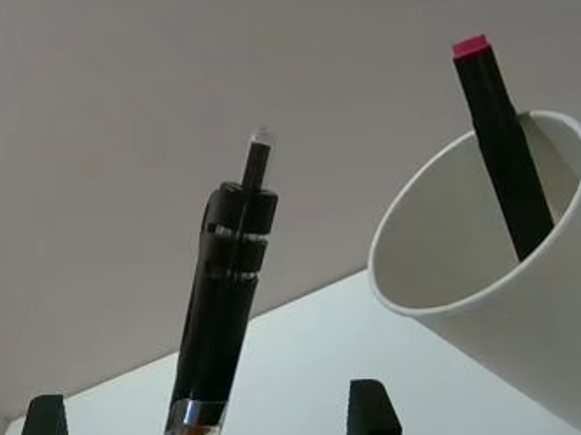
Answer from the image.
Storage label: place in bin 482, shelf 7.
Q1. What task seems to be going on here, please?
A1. It looks like the gripper is picking up a pen, perhaps to put it in the white cup.

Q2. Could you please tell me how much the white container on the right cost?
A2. I'm sorry, but I can't tell its price from the photo.

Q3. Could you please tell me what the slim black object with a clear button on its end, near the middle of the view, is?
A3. It looks like a retractable pen.

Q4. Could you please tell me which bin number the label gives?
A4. The label gives bin 482.

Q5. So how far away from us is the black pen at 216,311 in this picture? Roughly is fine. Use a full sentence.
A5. The range from the camera to the black pen at 216,311 is 14 cm.

